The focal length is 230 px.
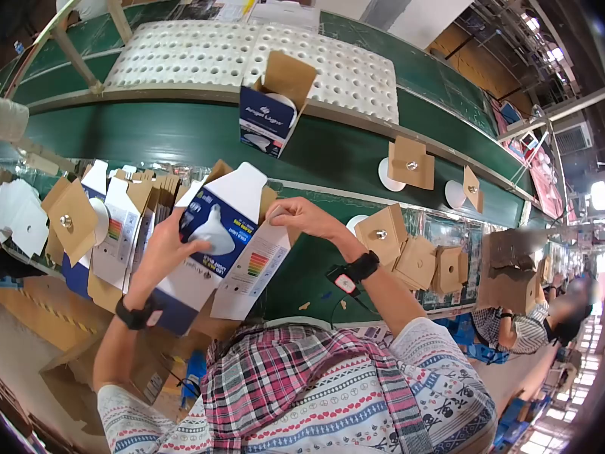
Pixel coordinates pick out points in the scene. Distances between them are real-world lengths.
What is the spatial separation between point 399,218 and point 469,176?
1.318 ft

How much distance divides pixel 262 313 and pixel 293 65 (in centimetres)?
63.2

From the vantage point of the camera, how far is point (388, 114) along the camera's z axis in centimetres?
71.0

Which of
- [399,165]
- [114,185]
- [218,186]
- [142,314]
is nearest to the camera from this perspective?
[142,314]

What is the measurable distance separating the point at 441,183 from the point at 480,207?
0.194m

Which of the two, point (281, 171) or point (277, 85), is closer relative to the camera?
point (277, 85)

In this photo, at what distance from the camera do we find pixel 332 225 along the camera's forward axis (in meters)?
0.399

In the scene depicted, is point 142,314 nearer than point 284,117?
Yes

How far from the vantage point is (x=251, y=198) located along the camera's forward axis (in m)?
0.384

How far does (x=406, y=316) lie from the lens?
355 millimetres

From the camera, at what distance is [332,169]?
68.6 cm

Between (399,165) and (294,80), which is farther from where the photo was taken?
(399,165)

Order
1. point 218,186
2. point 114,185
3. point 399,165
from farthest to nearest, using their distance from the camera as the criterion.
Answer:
point 399,165, point 114,185, point 218,186

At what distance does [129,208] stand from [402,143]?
29.83 inches

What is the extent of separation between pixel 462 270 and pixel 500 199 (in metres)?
0.563

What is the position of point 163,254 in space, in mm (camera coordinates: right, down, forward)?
(-201, 42, 294)

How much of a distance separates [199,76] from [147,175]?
0.346 meters

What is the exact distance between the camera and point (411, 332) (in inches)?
11.97

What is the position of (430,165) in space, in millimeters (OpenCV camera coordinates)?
(404, -187, 636)

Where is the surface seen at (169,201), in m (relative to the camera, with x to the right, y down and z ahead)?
(-0.356, -0.065, 0.547)

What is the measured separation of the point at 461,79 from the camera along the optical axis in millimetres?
927

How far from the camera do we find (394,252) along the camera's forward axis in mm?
618

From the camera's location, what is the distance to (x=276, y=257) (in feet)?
1.554
